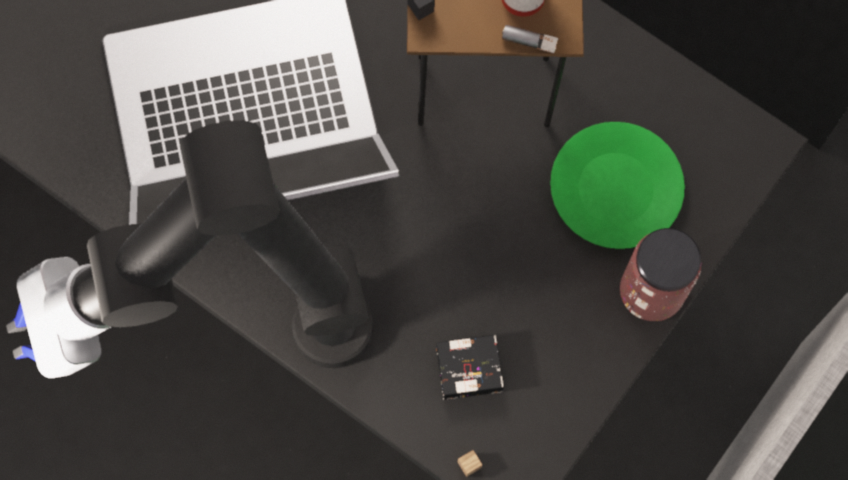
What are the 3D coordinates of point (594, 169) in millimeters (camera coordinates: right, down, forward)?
(227, -94, 2365)

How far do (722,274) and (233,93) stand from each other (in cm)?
108.6

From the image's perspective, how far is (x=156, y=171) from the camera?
2.34m

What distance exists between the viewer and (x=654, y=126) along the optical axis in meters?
2.39

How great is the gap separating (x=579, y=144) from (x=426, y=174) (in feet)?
0.68

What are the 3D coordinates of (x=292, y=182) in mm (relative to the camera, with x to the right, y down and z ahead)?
(-163, -71, 2204)

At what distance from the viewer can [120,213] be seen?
2.34 metres

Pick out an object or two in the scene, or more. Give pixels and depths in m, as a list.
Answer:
- laptop [250, 79]: 2.383 m
- jar [660, 274]: 2.173 m

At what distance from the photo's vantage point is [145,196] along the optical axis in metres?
2.27

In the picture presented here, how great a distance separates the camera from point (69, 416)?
299.6 cm

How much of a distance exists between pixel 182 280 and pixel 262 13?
38.6 centimetres

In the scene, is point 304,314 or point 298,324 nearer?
point 304,314

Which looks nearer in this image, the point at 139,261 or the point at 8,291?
the point at 139,261

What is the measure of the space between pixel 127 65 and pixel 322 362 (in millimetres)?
492

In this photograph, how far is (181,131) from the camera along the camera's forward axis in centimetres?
235.9

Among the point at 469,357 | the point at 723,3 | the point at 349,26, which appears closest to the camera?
the point at 469,357

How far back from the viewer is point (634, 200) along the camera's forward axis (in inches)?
92.63

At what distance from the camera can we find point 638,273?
219.0 cm
